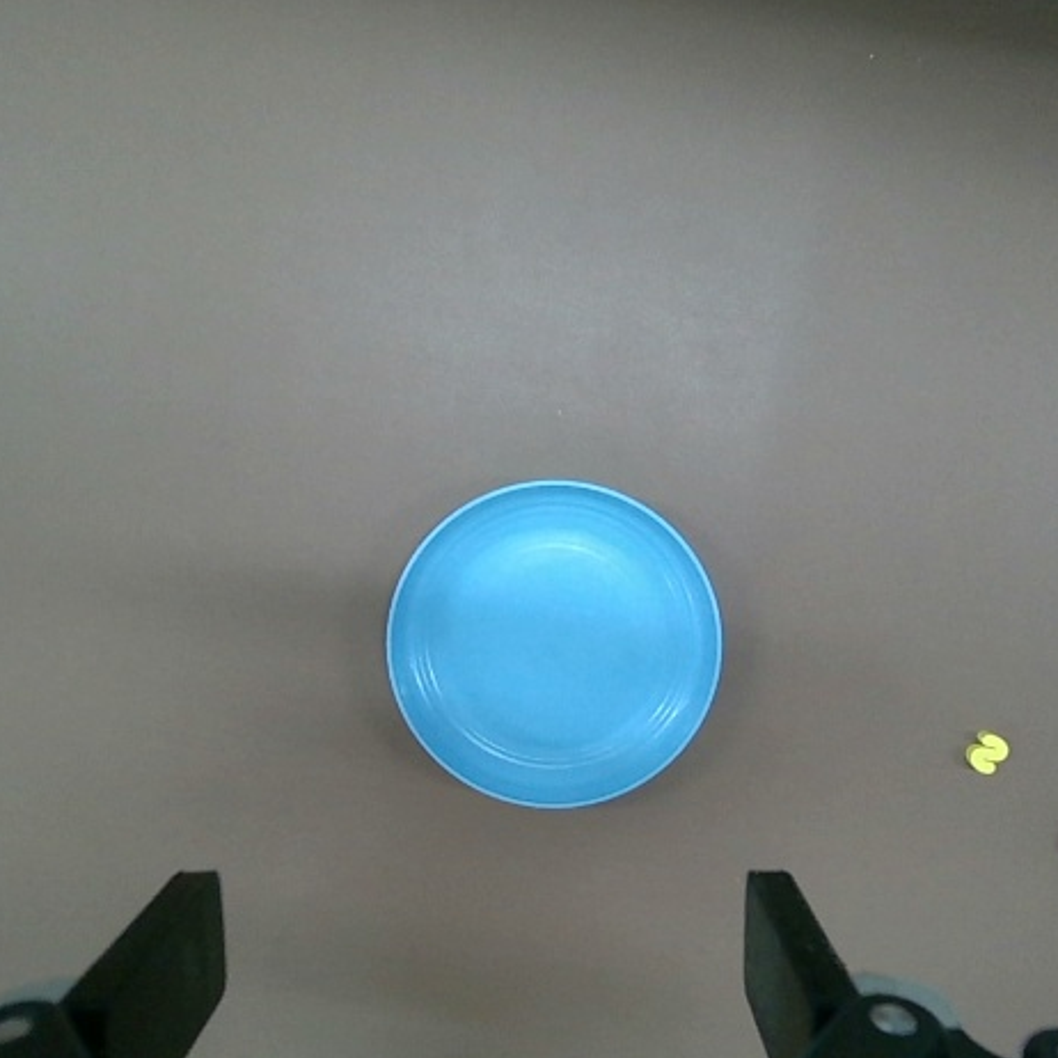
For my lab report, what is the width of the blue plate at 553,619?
roughly 19.7 centimetres
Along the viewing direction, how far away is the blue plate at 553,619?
roughly 54.2 centimetres
